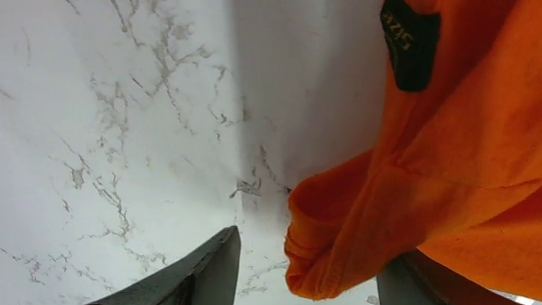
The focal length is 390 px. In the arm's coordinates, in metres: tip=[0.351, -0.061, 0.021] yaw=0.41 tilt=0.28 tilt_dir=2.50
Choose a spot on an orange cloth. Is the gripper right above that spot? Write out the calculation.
Orange cloth: at (491, 173)
Where the gripper would land: (304, 236)
Offset right in the image ≈ 0.054 m
Offset up in the image ≈ 0.042 m
Image right, in the arm's axes = (cos(yaw), sin(yaw)) = (cos(0.41), sin(0.41)) = (0.917, 0.399)
Image up, in the arm's axes = (-sin(yaw), cos(yaw)) = (-0.399, 0.917)
Move = offset right × image right + offset up × image up = 0.054 × (0.917, 0.399) + 0.042 × (-0.399, 0.917) = (0.033, 0.060) m
Target = tip + move = (0.351, -0.061) + (0.033, 0.060) = (0.384, -0.001) m
Distance to move = √(0.033² + 0.060²) = 0.068 m
Lined up (within 0.02 m)? 0.068 ≥ 0.02, so no
